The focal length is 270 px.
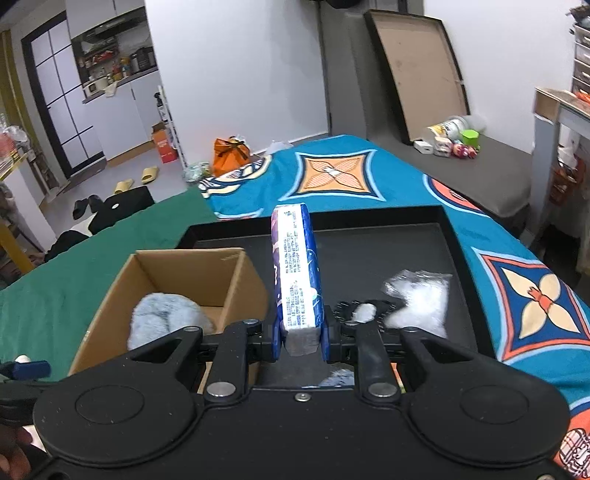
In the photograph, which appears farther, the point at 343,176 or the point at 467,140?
the point at 467,140

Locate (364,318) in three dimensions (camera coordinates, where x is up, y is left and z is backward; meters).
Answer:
(-0.078, -0.063, -0.271)

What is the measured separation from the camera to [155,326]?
235 millimetres

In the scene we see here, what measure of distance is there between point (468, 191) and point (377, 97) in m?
0.361

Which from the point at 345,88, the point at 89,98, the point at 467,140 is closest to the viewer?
the point at 467,140

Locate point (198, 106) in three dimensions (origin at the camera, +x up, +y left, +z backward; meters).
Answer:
(0.709, 0.545, -1.238)

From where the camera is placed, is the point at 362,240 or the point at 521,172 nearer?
the point at 362,240

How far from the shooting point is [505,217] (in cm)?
40.9

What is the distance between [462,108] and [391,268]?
30.21 inches

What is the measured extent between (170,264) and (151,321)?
7.2cm

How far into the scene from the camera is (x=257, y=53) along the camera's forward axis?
119.3 cm

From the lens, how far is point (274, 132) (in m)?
1.513

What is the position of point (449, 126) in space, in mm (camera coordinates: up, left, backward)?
(322, -407, -637)

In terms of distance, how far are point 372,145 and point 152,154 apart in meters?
2.152

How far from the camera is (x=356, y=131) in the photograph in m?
1.431

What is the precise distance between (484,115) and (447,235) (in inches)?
26.57

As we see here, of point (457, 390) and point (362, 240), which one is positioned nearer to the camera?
point (457, 390)

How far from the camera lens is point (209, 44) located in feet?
3.467

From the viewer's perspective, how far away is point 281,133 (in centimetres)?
154.3

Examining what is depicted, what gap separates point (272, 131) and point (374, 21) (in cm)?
103.8

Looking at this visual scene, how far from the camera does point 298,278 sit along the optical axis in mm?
123

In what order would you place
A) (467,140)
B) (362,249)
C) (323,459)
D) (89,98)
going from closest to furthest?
(323,459)
(362,249)
(467,140)
(89,98)

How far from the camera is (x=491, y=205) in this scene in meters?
0.429
